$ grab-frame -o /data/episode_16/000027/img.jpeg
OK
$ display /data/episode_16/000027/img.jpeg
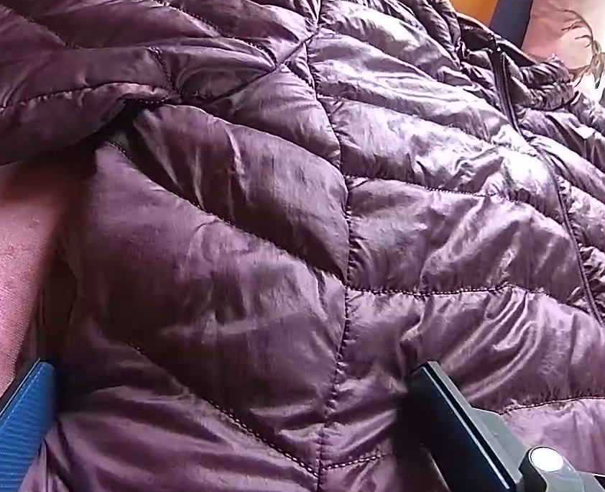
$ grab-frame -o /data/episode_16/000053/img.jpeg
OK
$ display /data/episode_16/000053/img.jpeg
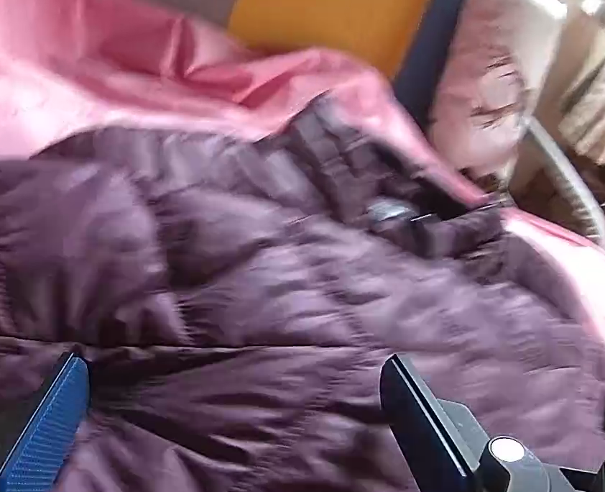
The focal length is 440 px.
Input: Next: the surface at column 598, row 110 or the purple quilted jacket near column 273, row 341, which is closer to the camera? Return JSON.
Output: {"value": "purple quilted jacket near column 273, row 341"}
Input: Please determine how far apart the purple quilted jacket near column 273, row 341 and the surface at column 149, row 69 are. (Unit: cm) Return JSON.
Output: {"value_cm": 66.3}
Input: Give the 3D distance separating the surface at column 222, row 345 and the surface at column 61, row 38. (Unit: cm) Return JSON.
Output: {"value_cm": 67.5}
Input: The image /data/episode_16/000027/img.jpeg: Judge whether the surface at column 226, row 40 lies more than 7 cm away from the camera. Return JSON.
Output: {"value": true}
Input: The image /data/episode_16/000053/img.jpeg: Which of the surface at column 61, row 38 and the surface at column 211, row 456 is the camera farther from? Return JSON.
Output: {"value": "surface at column 61, row 38"}
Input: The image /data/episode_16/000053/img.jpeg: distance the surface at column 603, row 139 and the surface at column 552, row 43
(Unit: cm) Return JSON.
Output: {"value_cm": 71.7}
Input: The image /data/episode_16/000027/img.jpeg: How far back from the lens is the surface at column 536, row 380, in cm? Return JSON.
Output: {"value_cm": 12.3}
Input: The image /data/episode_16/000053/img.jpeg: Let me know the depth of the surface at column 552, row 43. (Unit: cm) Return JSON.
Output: {"value_cm": 87.9}
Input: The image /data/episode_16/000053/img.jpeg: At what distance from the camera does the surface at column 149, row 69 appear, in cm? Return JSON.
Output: {"value_cm": 65.8}
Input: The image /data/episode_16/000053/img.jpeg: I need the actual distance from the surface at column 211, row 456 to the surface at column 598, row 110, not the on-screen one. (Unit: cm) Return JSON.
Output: {"value_cm": 175.2}
